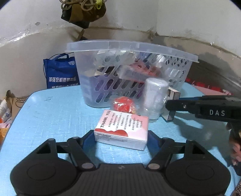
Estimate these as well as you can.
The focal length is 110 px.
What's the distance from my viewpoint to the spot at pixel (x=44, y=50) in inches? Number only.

23

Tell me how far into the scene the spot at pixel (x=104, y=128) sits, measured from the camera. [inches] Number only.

6

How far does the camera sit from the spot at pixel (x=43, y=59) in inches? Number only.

24

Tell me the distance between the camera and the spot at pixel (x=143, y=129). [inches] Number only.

6

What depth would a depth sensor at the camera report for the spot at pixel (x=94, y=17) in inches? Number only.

20

